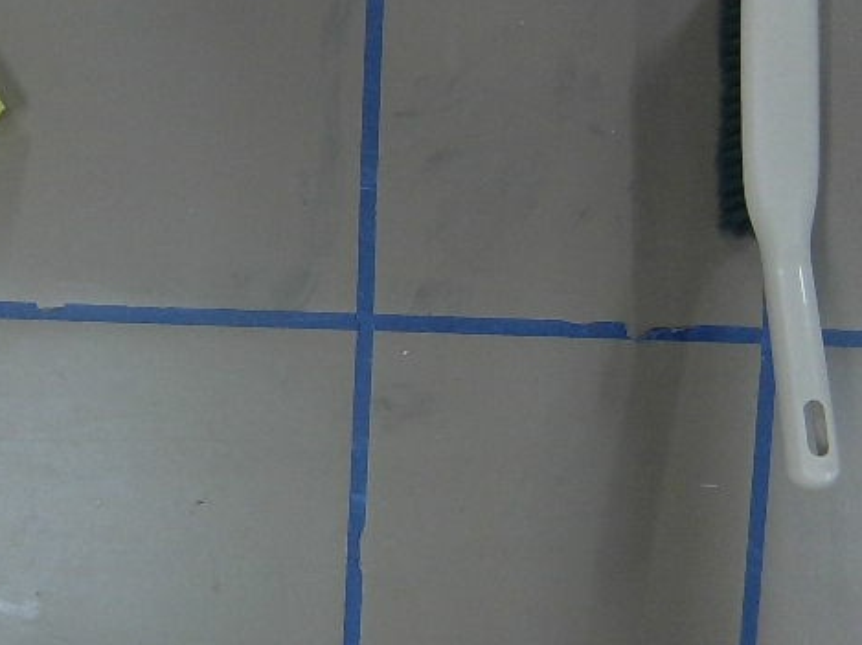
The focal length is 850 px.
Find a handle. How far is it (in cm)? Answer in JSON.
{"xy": [793, 315], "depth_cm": 44.6}
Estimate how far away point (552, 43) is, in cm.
48.5
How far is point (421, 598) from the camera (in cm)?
50.7
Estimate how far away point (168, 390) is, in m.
0.496
